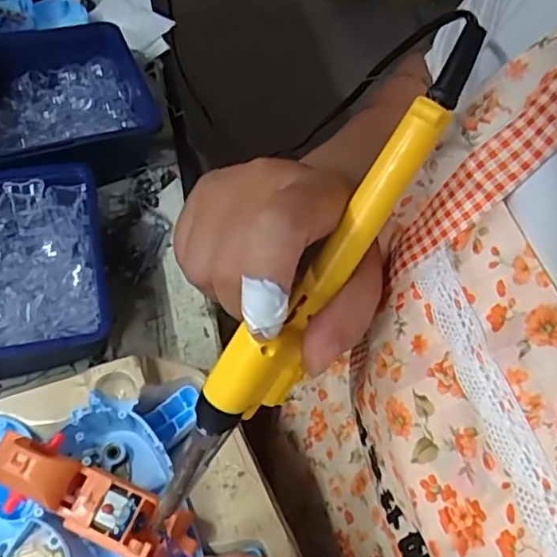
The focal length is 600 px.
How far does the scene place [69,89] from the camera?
0.490 m

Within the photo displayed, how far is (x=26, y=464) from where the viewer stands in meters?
0.265

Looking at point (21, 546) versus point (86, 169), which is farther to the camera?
point (86, 169)

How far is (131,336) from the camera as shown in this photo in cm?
41.1

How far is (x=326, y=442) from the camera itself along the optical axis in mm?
380

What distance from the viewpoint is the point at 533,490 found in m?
0.204

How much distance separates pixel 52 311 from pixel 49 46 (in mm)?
242

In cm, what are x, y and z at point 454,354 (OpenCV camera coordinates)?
(6.8, 3.0, 23.3)

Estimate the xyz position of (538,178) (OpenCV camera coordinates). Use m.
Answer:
(0.097, -0.037, 0.226)

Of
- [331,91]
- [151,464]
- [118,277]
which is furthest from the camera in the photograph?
[331,91]

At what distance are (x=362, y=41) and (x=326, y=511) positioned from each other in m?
1.554

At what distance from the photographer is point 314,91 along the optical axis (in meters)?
1.599

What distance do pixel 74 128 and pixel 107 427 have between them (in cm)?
22.4

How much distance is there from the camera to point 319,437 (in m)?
0.387

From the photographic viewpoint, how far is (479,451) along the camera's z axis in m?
0.224

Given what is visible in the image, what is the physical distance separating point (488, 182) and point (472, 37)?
0.054 metres

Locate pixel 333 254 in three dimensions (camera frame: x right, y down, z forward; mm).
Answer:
(22, -10, 241)

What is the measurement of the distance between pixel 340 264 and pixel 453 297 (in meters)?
0.046

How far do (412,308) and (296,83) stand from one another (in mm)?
1403

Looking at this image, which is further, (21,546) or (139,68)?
(139,68)

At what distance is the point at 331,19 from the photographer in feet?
5.243

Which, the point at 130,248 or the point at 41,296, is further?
the point at 130,248

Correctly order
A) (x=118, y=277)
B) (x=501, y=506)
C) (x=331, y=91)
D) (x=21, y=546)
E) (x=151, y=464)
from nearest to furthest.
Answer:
(x=501, y=506) → (x=21, y=546) → (x=151, y=464) → (x=118, y=277) → (x=331, y=91)
